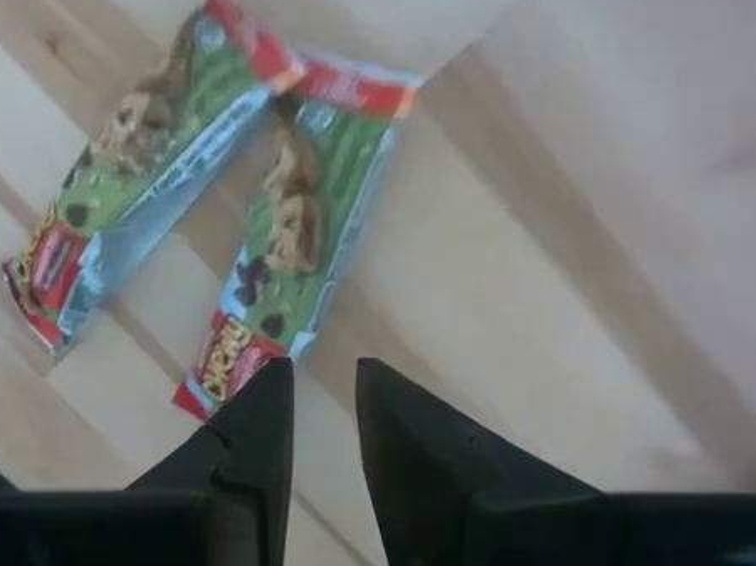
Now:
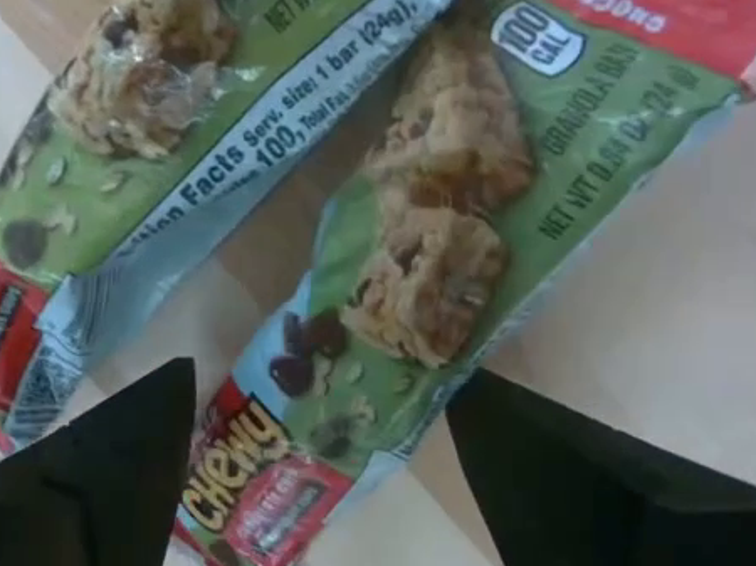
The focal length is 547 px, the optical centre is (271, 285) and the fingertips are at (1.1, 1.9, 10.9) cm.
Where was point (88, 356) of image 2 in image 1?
[104, 282]
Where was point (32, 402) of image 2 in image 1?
[73, 309]
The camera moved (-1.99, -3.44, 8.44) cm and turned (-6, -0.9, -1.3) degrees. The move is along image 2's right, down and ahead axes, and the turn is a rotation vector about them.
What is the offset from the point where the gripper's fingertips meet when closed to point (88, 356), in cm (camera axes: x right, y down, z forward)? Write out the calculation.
Same point in image 1: (104, 282)
Lens distortion: small
Corrected for the turn = (104, 282) rotated by (6, 0.9, 1.3) degrees = (113, 221)
Shift in y = 221 − 356 = -135 px
Pixels from centre = 221 − 285 = -64 px
Depth = (focal length × move down − pixels from centre × move ahead) / shift = (547 × (-3.44) − (-64) × 8.44) / (-135) = (-1881.68 − (-540.16)) / (-135) = -1341.52 / (-135) = 9.9 cm
Right of the camera = (x − centre x) × depth / focal length = (88 − 271) × 9.9 / 547 = -3.3 cm
Down from the camera = (y − centre y) × depth / focal length = (356 − 285) × 9.9 / 547 = 1.3 cm
Offset = (right, down, depth) − fingertips = (-3.3, 1.3, 9.9) − (1.1, 1.9, 10.9) = (-4.4, -0.6, -1.0) cm
If I closed now, would that point be between the fingertips? maybe
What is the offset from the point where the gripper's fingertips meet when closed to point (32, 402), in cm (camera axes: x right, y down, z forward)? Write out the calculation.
Same point in image 1: (73, 309)
Lens distortion: small
Corrected for the turn = (73, 309) rotated by (6, 0.9, 1.3) degrees = (83, 247)
Shift in y = 247 − 402 = -155 px
Pixels from centre = 247 − 285 = -38 px
Depth = (focal length × move down − pixels from centre × move ahead) / shift = (547 × (-3.44) − (-38) × 8.44) / (-155) = (-1881.68 − (-320.72)) / (-155) = -1560.96 / (-155) = 10.1 cm
Right of the camera = (x − centre x) × depth / focal length = (32 − 271) × 10.1 / 547 = -4.4 cm
Down from the camera = (y − centre y) × depth / focal length = (402 − 285) × 10.1 / 547 = 2.2 cm
Offset = (right, down, depth) − fingertips = (-4.4, 2.2, 10.1) − (1.1, 1.9, 10.9) = (-5.5, 0.3, -0.8) cm
If I closed now, would that point be between the fingertips? no
